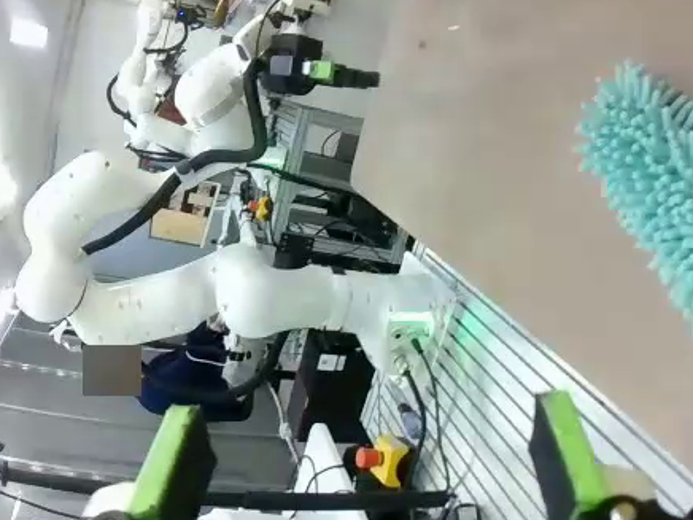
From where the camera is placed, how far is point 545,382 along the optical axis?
72.6 cm

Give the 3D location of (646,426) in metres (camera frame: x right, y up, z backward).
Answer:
(0.242, -0.137, -0.409)

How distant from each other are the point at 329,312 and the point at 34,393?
4144 millimetres

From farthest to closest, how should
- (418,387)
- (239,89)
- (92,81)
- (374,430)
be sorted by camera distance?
(92,81)
(374,430)
(418,387)
(239,89)

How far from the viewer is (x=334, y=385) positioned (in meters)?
2.427

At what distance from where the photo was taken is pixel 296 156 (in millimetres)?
2433

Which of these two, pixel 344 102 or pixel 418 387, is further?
pixel 344 102

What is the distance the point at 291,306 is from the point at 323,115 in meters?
1.666

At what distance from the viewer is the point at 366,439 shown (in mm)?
2562

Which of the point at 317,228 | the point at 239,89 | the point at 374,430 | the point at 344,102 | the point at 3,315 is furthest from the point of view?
the point at 3,315

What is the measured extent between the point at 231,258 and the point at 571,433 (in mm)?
851

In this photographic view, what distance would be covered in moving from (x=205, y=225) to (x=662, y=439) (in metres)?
3.312

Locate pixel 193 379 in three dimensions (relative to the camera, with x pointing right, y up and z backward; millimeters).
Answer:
(-815, -635, -2938)

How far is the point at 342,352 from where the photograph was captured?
2412 millimetres

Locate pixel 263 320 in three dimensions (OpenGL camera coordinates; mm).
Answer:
(-132, -95, -896)

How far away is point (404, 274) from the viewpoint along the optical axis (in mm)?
1164

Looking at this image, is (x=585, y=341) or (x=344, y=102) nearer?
(x=585, y=341)

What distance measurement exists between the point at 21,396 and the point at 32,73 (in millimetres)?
2911

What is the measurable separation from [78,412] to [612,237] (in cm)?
449.9

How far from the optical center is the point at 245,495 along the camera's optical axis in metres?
0.626

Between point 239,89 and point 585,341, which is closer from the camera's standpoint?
point 585,341

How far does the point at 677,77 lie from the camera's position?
1.361 ft

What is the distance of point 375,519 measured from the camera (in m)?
0.994
